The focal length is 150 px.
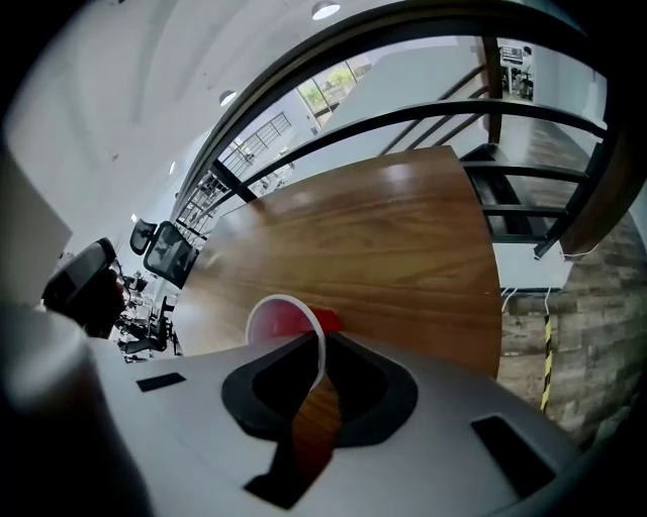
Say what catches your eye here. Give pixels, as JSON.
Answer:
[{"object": "small red plastic cup", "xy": [284, 322]}]

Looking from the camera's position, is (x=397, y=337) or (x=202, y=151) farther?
(x=202, y=151)

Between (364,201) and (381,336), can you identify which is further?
(364,201)

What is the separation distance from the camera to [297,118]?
533.0 cm

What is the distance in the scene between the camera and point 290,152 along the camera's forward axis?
43.2 cm

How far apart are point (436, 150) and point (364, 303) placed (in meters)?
0.32

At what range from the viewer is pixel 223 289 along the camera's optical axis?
36.3cm

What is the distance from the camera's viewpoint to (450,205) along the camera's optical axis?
0.546 feet

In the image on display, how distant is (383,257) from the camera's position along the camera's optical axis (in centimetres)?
18.8

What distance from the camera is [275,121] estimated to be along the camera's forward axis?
508.8 centimetres

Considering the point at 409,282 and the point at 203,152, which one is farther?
the point at 203,152

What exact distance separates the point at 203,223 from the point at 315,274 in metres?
5.44

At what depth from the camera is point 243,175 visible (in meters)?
5.23

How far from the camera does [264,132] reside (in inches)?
200.28

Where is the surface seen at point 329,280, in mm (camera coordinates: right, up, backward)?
(13, -31, -215)

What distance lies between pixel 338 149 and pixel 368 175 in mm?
1842

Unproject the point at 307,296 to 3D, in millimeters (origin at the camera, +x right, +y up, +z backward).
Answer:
(-18, -56, -221)

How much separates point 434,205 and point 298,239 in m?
0.24
